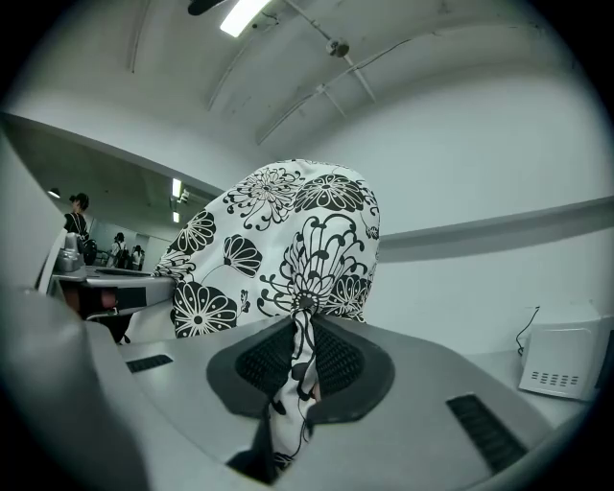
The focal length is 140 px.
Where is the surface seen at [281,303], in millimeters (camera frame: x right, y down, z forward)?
(-21, 50, 114)

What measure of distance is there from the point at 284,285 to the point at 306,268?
0.027m

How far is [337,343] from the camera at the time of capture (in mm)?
72

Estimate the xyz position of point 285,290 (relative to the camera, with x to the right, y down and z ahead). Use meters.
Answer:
(-0.018, 0.040, 0.119)

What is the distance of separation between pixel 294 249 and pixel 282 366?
0.089 meters

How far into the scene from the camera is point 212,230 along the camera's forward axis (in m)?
0.132

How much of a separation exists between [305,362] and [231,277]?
93mm

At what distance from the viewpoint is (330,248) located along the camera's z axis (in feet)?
0.364

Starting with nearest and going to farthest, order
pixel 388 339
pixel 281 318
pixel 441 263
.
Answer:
1. pixel 388 339
2. pixel 281 318
3. pixel 441 263

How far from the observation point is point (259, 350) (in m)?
0.064

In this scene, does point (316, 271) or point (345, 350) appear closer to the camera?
point (345, 350)

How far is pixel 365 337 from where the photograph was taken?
0.071m

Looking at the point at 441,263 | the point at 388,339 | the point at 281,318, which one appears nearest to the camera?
the point at 388,339

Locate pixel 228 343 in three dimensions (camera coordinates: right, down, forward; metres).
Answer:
(-0.042, 0.054, 0.063)

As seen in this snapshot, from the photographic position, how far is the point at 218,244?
12.9 cm

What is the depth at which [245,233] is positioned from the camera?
0.137 metres

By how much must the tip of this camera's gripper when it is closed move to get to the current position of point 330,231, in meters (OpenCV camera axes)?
(0.025, -0.062, 0.007)

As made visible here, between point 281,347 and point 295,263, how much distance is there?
63 mm

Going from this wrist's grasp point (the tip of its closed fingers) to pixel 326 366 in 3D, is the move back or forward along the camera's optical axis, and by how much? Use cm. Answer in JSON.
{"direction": "back", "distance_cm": 2.9}

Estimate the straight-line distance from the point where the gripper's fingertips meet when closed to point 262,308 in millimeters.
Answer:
31

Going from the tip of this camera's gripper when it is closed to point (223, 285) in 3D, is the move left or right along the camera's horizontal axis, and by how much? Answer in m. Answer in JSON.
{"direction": "left", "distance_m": 0.067}

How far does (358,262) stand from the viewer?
0.116 metres

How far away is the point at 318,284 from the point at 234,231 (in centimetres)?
9.7

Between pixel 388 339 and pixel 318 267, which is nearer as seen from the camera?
pixel 388 339

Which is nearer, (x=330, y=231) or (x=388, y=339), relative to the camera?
(x=388, y=339)

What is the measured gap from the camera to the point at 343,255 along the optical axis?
11.2 cm
